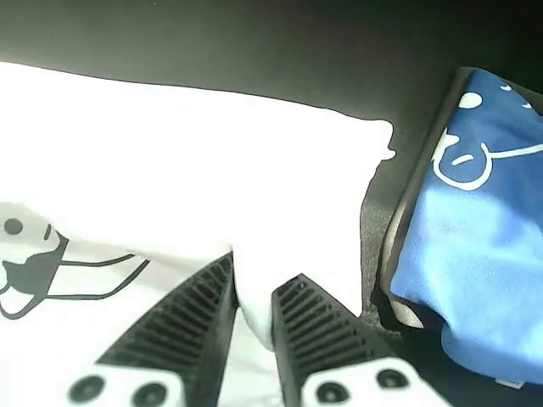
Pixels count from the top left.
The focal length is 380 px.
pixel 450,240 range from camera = 19 cm
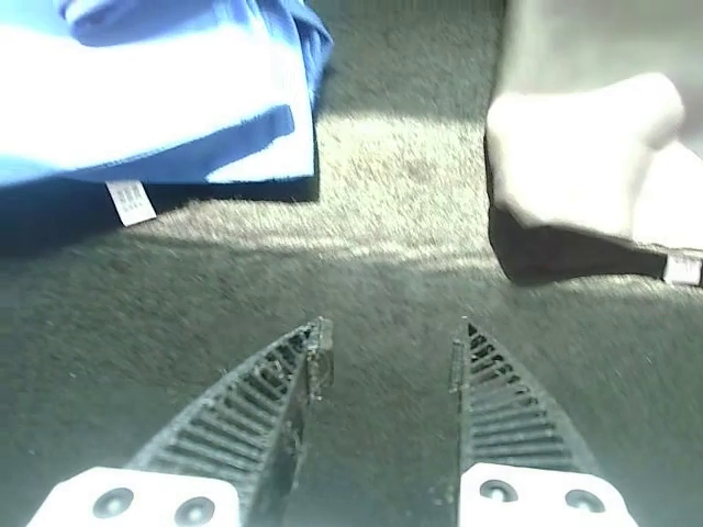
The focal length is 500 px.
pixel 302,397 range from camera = 11 cm
